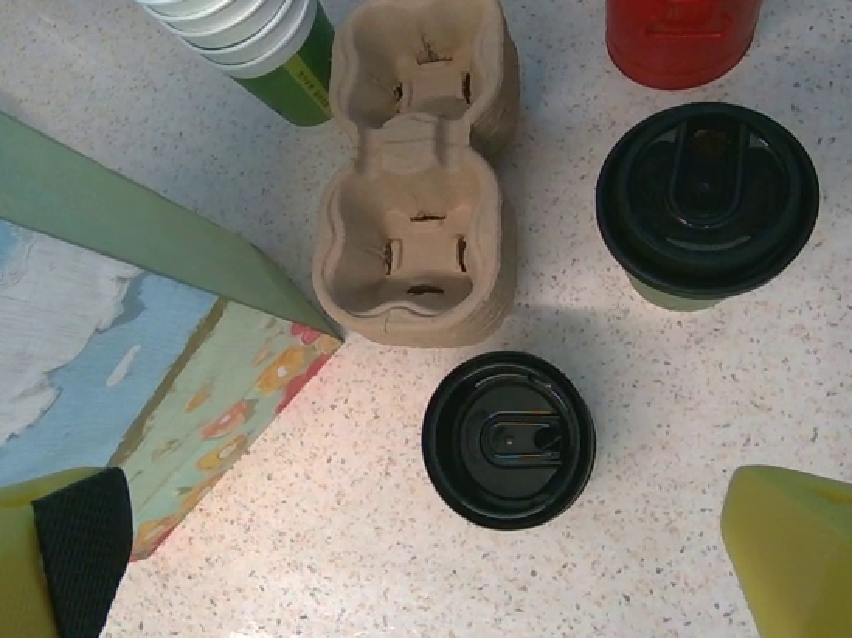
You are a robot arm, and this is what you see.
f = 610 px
With pixel x growing to the right, is the black lid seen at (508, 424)'s x-coordinate smaller or larger than the gripper's in the camera image?
larger
In the camera view, which side of the black lid, left or right, faces toward the gripper?
left
